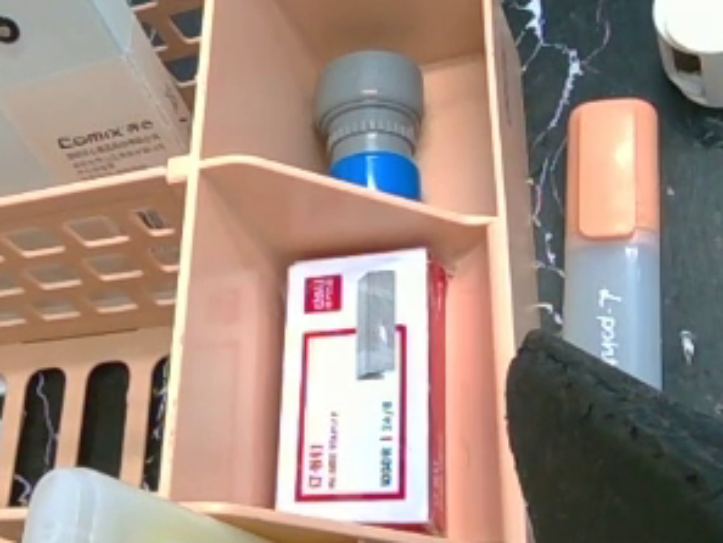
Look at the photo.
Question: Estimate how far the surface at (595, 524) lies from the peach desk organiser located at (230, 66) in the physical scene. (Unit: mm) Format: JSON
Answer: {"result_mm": 169}

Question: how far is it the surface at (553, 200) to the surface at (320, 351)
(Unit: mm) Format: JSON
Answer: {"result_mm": 87}

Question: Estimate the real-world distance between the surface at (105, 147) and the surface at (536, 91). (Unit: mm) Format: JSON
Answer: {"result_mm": 132}

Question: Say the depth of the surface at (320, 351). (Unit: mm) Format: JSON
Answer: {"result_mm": 263}

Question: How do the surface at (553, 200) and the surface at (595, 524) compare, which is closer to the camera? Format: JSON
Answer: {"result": "surface at (595, 524)"}

